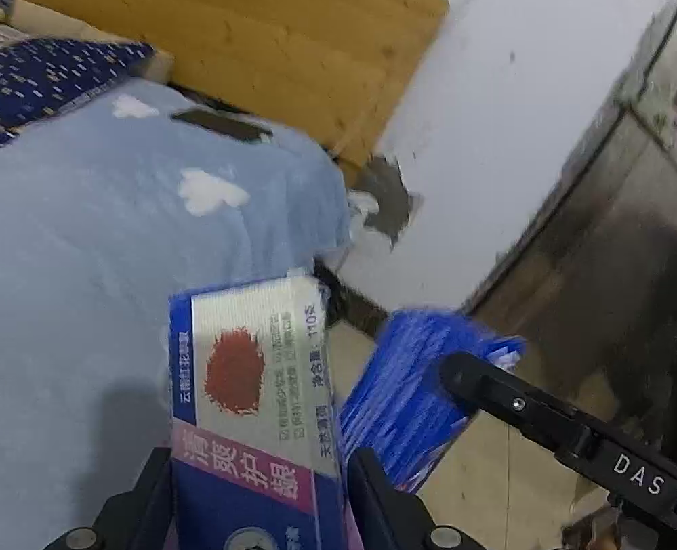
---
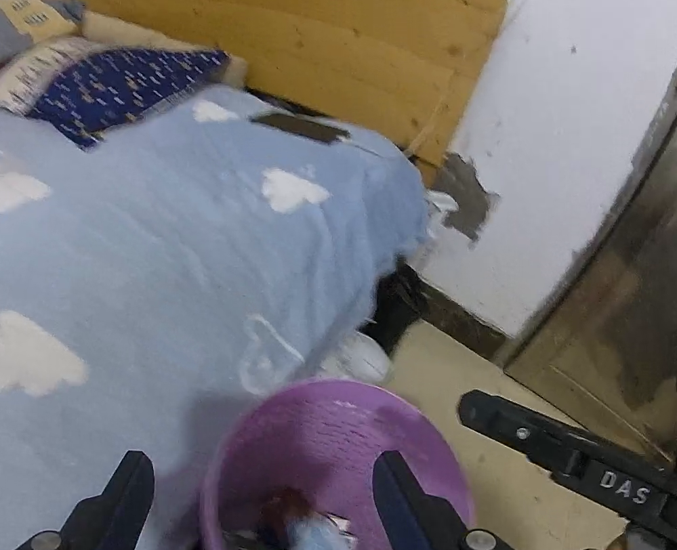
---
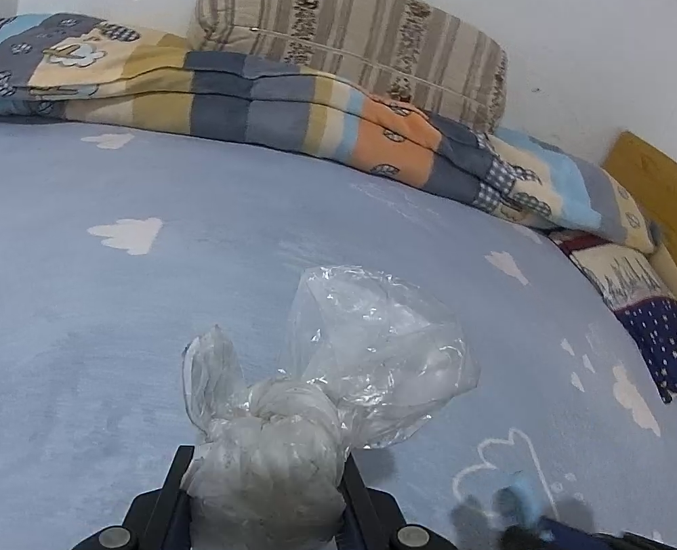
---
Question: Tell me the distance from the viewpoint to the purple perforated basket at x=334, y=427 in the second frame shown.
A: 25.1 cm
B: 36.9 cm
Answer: B

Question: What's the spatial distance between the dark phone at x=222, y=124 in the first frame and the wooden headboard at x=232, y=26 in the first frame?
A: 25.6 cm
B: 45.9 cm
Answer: A

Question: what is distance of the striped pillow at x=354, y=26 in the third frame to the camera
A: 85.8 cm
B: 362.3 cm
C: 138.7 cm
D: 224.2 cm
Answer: A

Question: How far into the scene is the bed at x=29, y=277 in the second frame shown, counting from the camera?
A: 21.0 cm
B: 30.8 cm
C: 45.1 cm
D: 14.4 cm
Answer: B

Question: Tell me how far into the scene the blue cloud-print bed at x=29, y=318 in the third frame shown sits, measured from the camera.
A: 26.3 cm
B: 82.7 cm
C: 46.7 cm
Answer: A

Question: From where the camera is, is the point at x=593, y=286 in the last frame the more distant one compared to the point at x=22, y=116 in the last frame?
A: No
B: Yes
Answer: B

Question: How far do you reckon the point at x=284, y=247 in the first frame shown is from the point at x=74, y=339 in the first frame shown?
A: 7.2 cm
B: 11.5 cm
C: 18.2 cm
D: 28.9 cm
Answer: D

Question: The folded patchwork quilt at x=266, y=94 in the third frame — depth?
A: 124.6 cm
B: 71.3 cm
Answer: B

